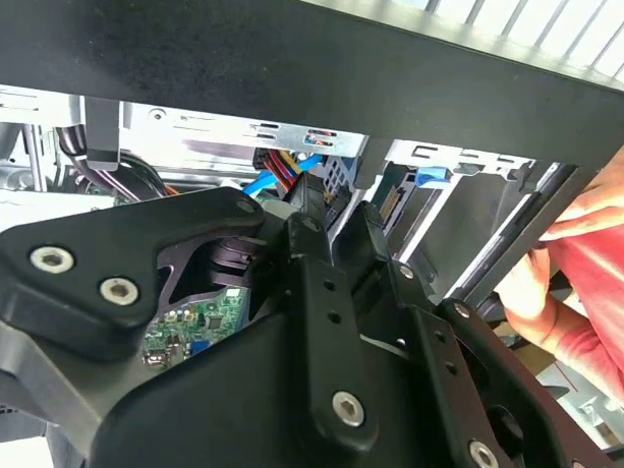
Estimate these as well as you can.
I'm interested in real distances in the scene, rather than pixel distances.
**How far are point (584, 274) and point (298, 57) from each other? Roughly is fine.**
69 centimetres

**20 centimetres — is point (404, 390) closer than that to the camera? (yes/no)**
Yes

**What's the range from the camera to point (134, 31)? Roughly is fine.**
10 centimetres

